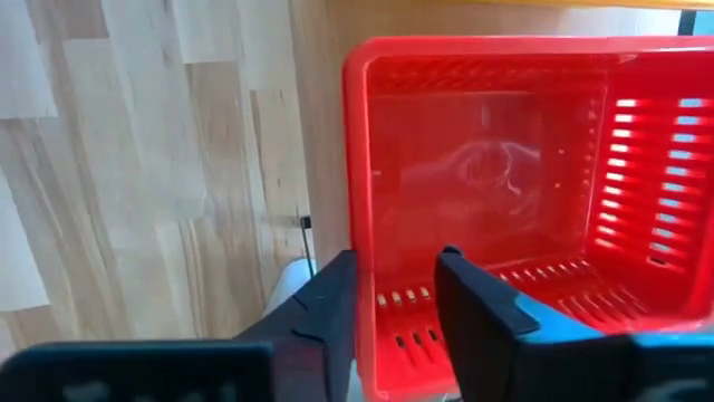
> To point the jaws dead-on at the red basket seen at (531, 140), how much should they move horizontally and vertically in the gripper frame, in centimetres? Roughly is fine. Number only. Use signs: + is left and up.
(-7, 2)
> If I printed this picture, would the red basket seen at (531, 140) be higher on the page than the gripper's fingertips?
yes
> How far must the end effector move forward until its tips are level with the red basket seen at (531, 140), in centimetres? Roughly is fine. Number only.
8
